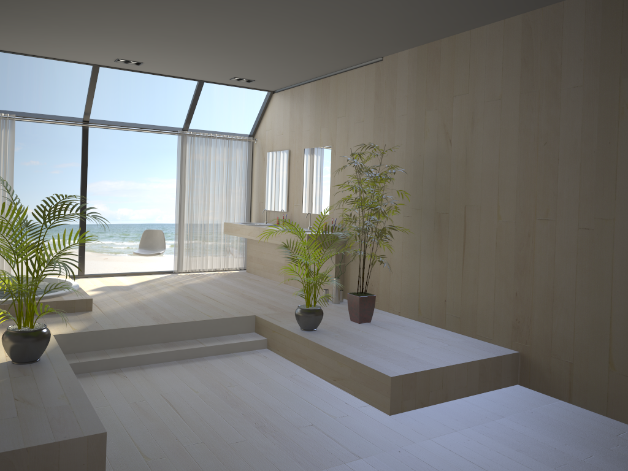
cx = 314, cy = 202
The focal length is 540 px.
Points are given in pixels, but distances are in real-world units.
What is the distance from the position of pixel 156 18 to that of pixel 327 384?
11.4ft

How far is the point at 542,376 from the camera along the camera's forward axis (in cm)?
422

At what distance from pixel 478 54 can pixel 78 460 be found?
14.0 ft

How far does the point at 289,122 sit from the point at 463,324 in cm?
395

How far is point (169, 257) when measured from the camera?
17.9 meters

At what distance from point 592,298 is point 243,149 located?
5678 mm

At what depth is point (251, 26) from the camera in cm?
500

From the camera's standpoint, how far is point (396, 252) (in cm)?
569

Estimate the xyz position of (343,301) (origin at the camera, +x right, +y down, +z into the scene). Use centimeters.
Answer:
(35, 114, 630)

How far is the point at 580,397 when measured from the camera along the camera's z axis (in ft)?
13.0

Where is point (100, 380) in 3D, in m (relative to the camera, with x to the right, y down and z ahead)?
(-1.64, 1.36, 4.17)

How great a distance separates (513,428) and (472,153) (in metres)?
2.33

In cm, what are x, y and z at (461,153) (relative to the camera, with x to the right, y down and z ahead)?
(135, -46, 496)

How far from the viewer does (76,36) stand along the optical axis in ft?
18.2

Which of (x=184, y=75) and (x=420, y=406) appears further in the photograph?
(x=184, y=75)

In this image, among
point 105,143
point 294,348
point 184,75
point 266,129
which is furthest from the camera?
point 105,143

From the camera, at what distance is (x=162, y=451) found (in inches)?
121

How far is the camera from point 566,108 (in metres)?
4.10

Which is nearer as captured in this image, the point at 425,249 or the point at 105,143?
the point at 425,249

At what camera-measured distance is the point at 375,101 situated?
6037 millimetres

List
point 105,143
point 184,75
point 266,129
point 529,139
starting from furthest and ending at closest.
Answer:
point 105,143
point 266,129
point 184,75
point 529,139

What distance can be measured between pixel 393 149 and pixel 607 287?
2.58 meters
